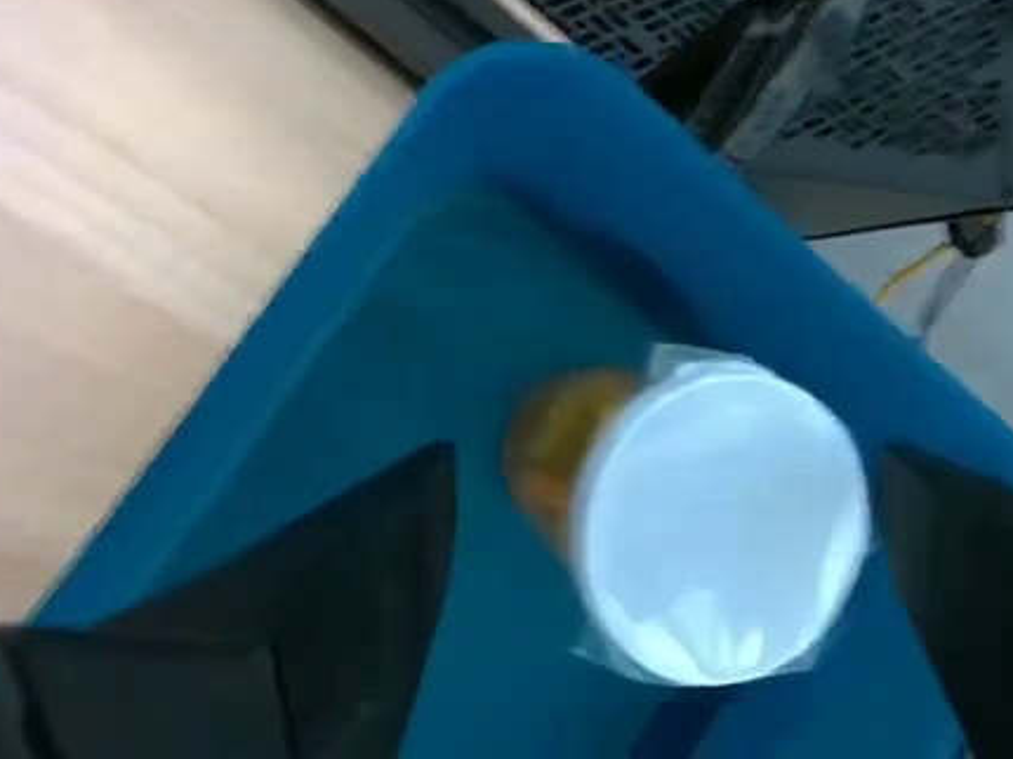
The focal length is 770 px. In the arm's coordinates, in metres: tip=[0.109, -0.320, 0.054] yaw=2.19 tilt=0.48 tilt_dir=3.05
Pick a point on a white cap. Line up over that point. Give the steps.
White cap: at (693, 510)
Going straight down, the gripper lands at: (663, 469)
Offset right in the picture ≈ 0.002 m
Offset up in the picture ≈ -0.005 m
Picture right, in the arm's axes = (cos(yaw), sin(yaw)) = (cos(2.19), sin(2.19)) = (-0.580, 0.814)
Picture up, in the arm's axes = (-sin(yaw), cos(yaw)) = (-0.814, -0.580)
Move = offset right × picture right + offset up × picture up = 0.002 × (-0.580, 0.814) + (-0.005) × (-0.814, -0.580) = (0.003, 0.005) m
Goal = tip + move = (0.109, -0.320) + (0.003, 0.005) = (0.112, -0.315) m
Length of the move = √(0.003² + 0.005²) = 0.006 m
Lined up before the move (within 0.02 m)? 0.006 < 0.02, so yes
